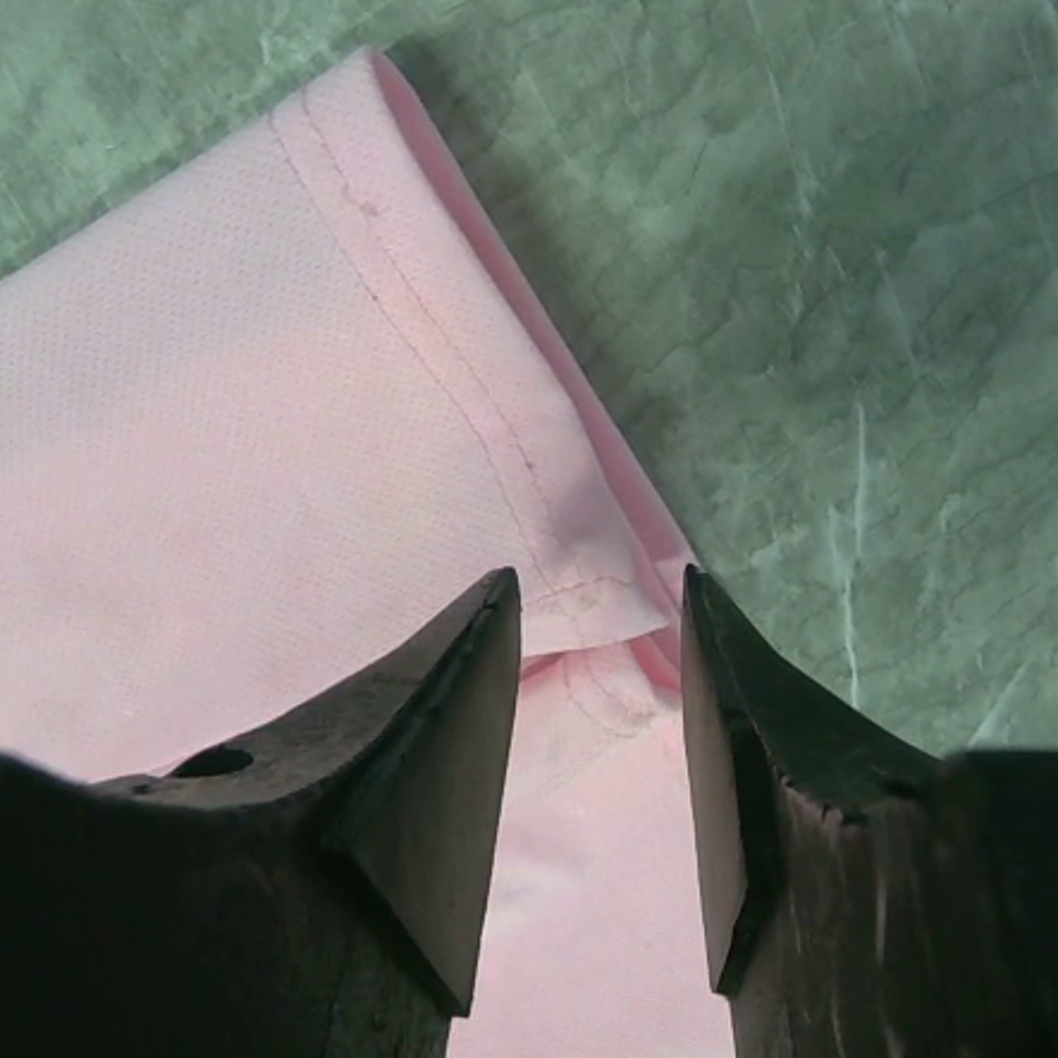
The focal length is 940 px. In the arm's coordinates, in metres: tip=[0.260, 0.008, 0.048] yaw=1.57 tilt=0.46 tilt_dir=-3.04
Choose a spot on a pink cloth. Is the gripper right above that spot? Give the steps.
Pink cloth: pixel (206, 459)
Going straight down, the gripper lands at: (609, 525)
Offset right in the image: about -0.075 m
Offset up in the image: about 0.011 m
Image right, in the arm's axes = (cos(yaw), sin(yaw)) = (cos(1.57), sin(1.57)) = (0.001, 1.000)
Image up, in the arm's axes = (-sin(yaw), cos(yaw)) = (-1.000, 0.001)
Move = offset right * image right + offset up * image up = -0.075 * (0.001, 1.000) + 0.011 * (-1.000, 0.001) = (-0.011, -0.075) m
New position = tip + move = (0.260, 0.008) + (-0.011, -0.075) = (0.249, -0.067) m
Length of the move = sqrt((-0.011)^2 + (-0.075)^2) = 0.076 m
Lined up (within 0.02 m)? 0.076 >= 0.02, so no
